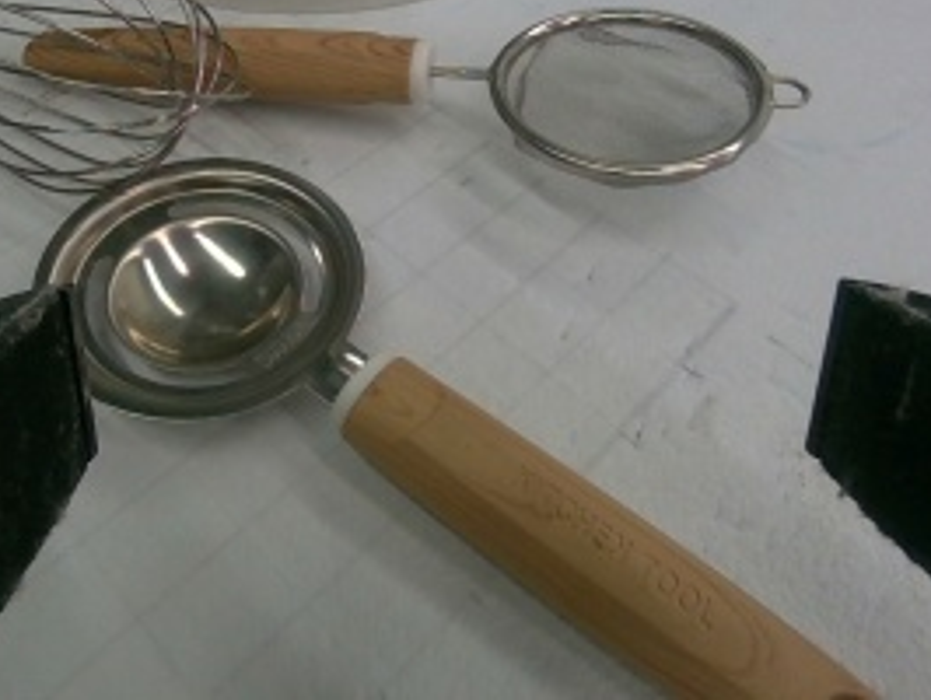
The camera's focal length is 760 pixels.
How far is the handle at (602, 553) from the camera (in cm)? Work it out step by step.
Real size ≈ 2.1 cm
Opposite edges: (561, 612), (632, 512)
Size in the image = √((632 - 561)² + (612 - 512)²) = 123 px
Depth = focal length · real size / size in the image = 760 · 2.1 / 123 = 13.0 cm
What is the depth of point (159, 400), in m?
0.148
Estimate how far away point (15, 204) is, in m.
0.199
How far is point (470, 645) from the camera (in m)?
0.132
